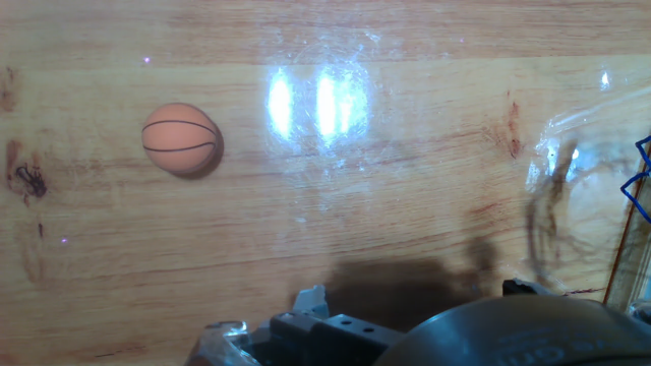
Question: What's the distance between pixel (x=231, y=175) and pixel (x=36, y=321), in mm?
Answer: approx. 230 mm

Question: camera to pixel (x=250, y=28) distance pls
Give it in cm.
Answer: approx. 42.3 cm

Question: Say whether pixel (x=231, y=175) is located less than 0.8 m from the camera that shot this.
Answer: yes

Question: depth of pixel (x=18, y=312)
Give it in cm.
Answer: approx. 43.2 cm

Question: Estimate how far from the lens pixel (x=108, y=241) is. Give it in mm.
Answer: approx. 429 mm

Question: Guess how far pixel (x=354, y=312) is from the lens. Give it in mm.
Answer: approx. 432 mm

